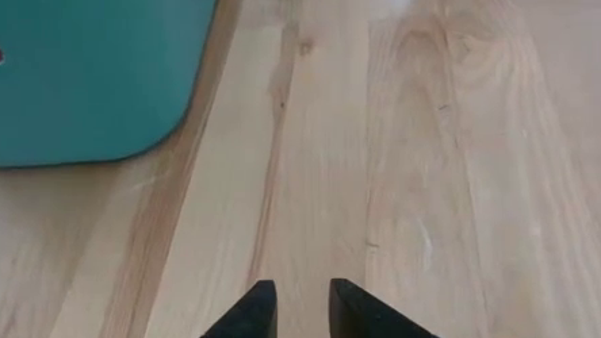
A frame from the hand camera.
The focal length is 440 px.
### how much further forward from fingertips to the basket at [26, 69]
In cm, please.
Still 10.2cm.

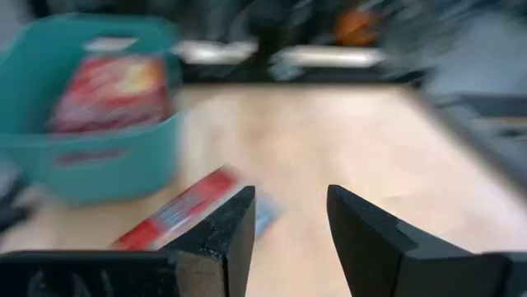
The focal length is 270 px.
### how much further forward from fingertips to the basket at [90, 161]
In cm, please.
Still 13.8cm.

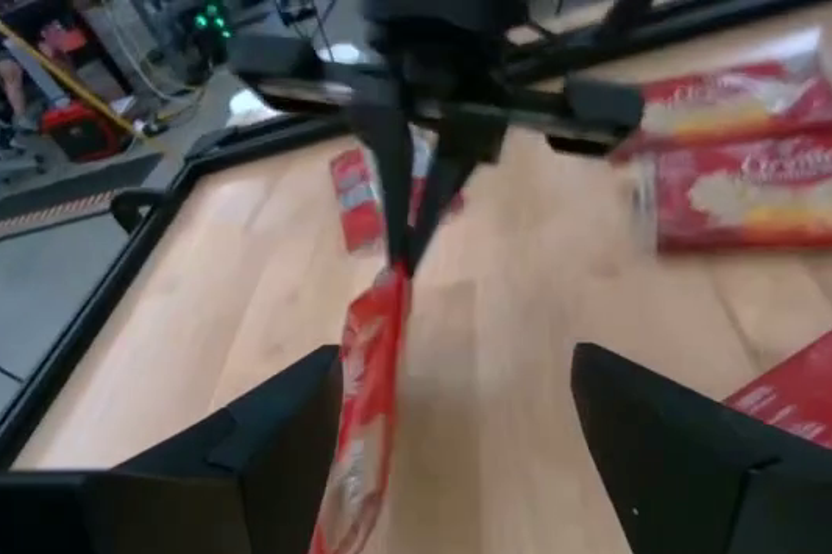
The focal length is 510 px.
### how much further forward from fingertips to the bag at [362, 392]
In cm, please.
Still 7.3cm.

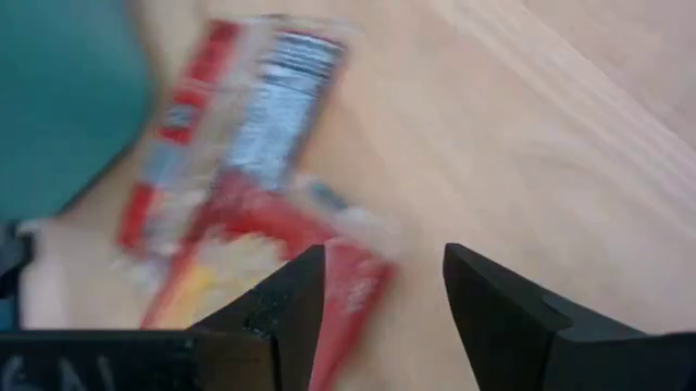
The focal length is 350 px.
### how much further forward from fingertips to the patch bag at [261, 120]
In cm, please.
Still 9.7cm.

